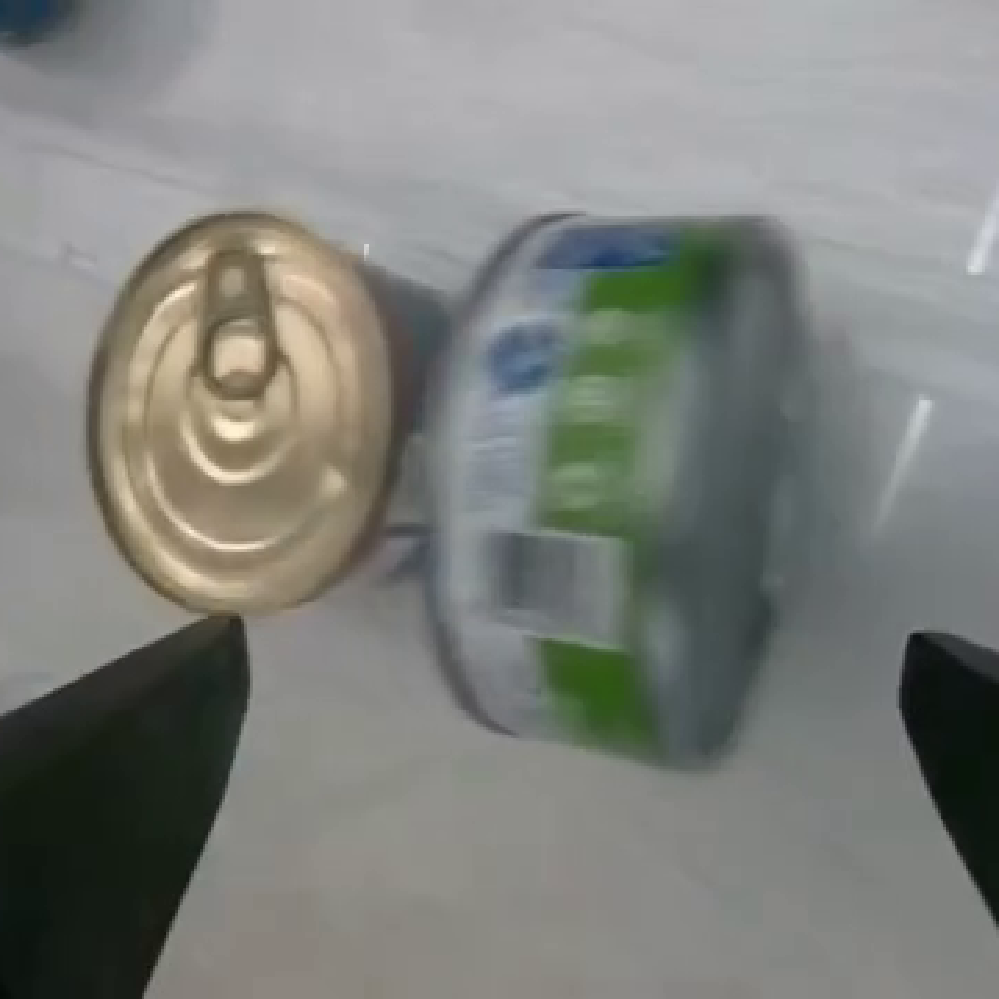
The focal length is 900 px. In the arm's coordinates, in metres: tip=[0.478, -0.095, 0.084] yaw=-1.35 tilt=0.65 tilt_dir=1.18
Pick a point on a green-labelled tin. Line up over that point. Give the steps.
Green-labelled tin: pixel (614, 492)
Going straight down, the gripper lands at: (619, 648)
Error right in the image ≈ 0.000 m
Error up in the image ≈ 0.019 m
Image right, in the arm's axes = (cos(yaw), sin(yaw)) = (cos(-1.35), sin(-1.35)) = (0.219, -0.976)
Image up, in the arm's axes = (-sin(yaw), cos(yaw)) = (0.976, 0.219)
Move = error right * image right + error up * image up = 0.000 * (0.219, -0.976) + 0.019 * (0.976, 0.219) = (0.019, 0.004) m
Target = tip + move = (0.478, -0.095) + (0.019, 0.004) = (0.497, -0.091) m
Length of the move = sqrt(0.019^2 + 0.004^2) = 0.019 m
Already lined up (within 0.02 m)? 0.019 < 0.02, so yes
